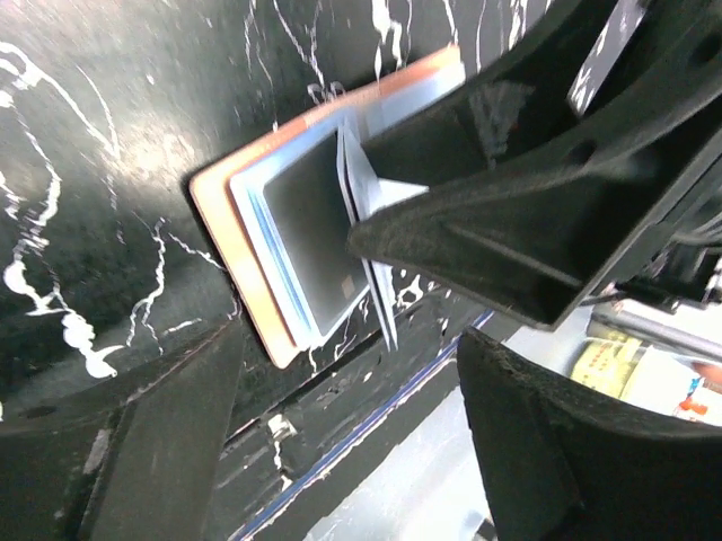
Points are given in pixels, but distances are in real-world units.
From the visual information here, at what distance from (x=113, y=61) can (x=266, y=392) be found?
159 mm

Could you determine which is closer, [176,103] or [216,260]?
[176,103]

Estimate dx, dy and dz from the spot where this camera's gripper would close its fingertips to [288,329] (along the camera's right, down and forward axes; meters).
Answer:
(-0.030, 0.008, 0.066)

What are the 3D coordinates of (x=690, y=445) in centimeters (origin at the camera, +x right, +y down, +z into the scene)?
(3.5, 1.8, 4.5)

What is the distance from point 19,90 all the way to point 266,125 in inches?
3.18

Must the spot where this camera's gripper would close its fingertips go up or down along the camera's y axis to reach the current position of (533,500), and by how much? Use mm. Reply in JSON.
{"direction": "down", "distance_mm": 24}

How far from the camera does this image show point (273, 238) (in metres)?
0.183

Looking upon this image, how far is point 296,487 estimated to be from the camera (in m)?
0.273

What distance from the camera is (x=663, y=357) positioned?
0.748m

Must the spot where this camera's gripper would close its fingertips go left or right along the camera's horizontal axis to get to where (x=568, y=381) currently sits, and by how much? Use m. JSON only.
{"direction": "right", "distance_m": 0.047}

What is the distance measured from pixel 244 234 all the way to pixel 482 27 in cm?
19.5

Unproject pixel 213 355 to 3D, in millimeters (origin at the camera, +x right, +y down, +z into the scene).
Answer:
(-37, 22, 118)

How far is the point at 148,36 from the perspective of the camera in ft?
0.441

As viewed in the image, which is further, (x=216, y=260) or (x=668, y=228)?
(x=216, y=260)

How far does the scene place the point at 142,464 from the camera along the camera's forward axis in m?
0.079

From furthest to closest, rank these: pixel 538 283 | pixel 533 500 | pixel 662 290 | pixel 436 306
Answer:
pixel 662 290, pixel 436 306, pixel 538 283, pixel 533 500

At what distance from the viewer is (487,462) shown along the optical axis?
11.1cm

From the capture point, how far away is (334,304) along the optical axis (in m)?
0.230

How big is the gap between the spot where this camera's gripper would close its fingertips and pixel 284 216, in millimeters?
61

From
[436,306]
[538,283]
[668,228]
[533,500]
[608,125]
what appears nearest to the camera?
[533,500]

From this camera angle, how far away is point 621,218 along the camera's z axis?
0.422ft

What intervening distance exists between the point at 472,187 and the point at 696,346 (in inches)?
29.98

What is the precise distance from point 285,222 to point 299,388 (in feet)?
0.337

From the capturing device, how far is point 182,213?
0.529 ft

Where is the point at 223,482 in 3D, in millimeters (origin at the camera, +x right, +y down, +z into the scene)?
(-67, 109, 228)

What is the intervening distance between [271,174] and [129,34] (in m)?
0.064

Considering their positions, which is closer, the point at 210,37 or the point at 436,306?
the point at 210,37
